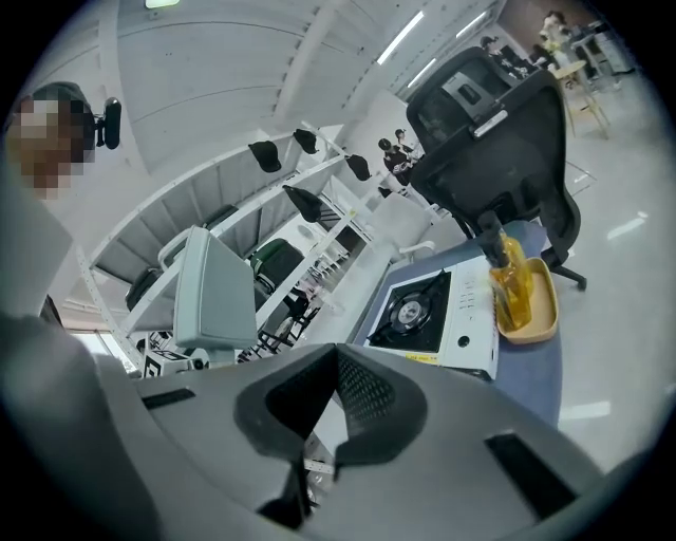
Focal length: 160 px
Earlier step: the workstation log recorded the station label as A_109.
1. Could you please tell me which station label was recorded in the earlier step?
The recorded station label was A_109.
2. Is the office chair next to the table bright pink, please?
No, the office chair is black.
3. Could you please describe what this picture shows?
A fisheye view over a gripper shows a room with a portable stove and yellow bottles on a table, a black office chair, and shelves with caps, with people in the background.
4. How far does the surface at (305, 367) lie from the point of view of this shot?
0.08 meters
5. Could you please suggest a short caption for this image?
Gripper view of a tabletop stove
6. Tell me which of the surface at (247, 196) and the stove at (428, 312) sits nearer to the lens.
the stove at (428, 312)
